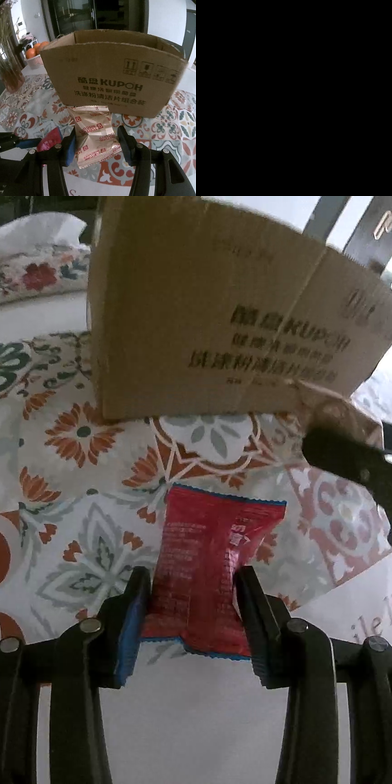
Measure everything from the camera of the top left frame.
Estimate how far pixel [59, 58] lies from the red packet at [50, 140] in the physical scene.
Around 13.5cm.

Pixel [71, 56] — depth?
Maybe 11.7cm.

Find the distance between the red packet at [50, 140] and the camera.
Around 13.3cm.

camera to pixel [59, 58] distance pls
Approximately 12.3cm.

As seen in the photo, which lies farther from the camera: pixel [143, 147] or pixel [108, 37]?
That's pixel [108, 37].

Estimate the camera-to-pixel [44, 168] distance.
The camera is 12.8cm from pixel [44, 168].

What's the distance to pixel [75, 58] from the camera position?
Maybe 11.9cm.

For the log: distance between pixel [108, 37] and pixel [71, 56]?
About 14.5cm.

